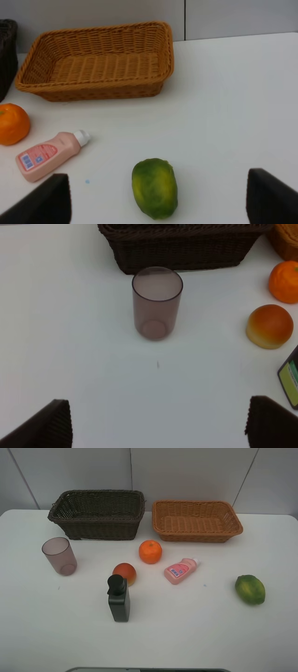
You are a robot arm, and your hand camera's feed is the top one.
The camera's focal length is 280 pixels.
Along the gripper's pointing direction, the green fruit at [154, 188] lies ahead of the fingertips by 7.6 in.
In the wrist camera frame, the gripper points at the green fruit at [154, 188] by going down.
